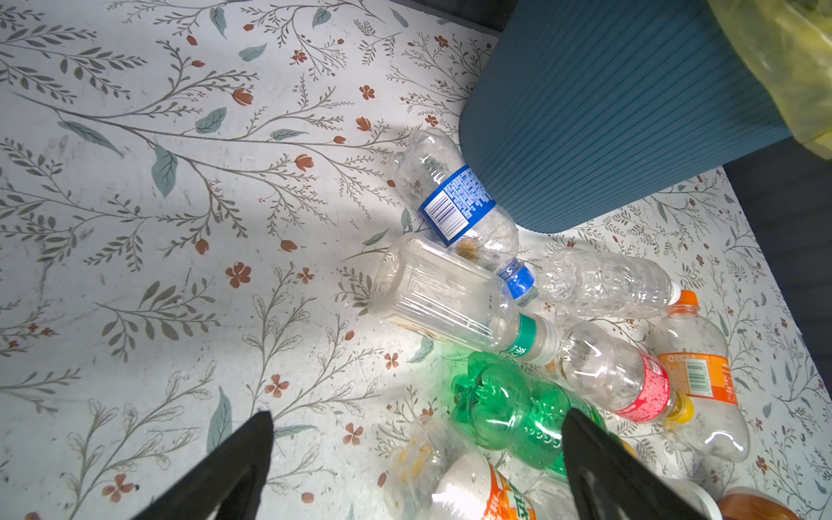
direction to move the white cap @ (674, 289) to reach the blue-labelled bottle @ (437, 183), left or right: left
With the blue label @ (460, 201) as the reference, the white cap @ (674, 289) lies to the right in the picture.
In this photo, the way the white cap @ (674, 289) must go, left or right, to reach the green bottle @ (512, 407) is left.
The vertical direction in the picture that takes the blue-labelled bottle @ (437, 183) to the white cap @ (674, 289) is down.
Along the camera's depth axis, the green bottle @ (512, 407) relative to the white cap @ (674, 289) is closer.
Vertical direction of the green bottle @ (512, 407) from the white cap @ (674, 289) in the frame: down
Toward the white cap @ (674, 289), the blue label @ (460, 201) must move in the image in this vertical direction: down.
